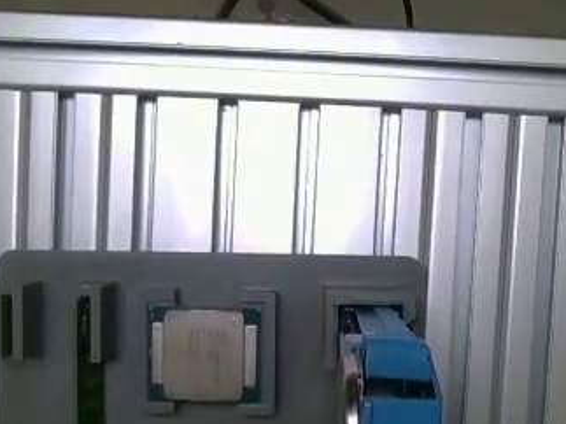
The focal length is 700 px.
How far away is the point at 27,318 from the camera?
31.4 centimetres

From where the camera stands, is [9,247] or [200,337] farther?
[9,247]

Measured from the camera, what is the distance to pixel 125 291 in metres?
0.328

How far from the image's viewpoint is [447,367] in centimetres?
32.7

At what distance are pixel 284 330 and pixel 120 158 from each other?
0.114 meters

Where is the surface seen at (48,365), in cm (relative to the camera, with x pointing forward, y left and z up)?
(33.1, 11.2, -7.4)

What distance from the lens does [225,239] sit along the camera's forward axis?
0.336 metres

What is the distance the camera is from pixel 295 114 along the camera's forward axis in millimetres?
336

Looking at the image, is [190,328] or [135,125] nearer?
[190,328]

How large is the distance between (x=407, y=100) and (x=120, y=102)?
0.450 feet

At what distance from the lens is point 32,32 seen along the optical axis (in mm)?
342

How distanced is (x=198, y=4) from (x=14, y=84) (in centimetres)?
81.2

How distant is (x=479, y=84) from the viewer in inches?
13.08

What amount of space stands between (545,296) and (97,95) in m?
0.238

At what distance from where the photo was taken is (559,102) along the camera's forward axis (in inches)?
13.00

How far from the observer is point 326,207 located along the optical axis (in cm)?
33.4

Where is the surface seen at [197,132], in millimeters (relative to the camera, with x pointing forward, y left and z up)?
(339, 41, 37)

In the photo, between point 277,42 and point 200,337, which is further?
point 277,42

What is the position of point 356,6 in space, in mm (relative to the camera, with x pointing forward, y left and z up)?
(1093, -114, 315)

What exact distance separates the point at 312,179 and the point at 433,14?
84.2 cm

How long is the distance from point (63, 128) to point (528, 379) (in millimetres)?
256
